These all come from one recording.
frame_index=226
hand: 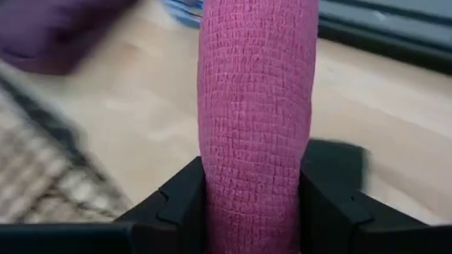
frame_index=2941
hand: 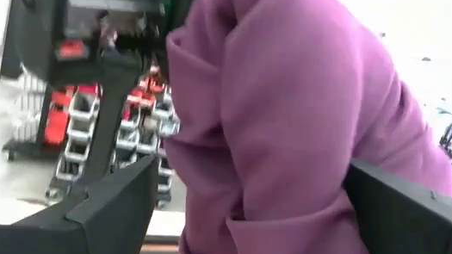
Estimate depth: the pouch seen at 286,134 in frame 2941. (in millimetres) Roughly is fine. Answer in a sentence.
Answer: The pouch seen at 286,134 in frame 2941 is at a depth of 81 millimeters.
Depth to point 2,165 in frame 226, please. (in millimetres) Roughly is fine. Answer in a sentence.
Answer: The camera's distance to point 2,165 in frame 226 comes out to 325 millimeters.
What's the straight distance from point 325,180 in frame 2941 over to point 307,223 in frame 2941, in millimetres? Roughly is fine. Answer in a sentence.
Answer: Going straight from point 325,180 in frame 2941 to point 307,223 in frame 2941 covers 13 millimeters.
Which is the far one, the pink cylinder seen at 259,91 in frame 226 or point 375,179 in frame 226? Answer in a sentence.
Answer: Of the pink cylinder seen at 259,91 in frame 226 and point 375,179 in frame 226, the camera is farther from point 375,179 in frame 226.
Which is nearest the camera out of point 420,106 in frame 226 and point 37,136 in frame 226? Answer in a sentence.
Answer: Looking at point 420,106 in frame 226 and point 37,136 in frame 226, what sits nearer the lens is point 420,106 in frame 226.
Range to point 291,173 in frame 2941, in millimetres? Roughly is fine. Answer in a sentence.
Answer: The range from the camera to point 291,173 in frame 2941 is 81 millimeters.
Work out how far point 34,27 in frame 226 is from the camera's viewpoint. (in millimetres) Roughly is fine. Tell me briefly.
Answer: Point 34,27 in frame 226 sits 348 millimeters from the camera.
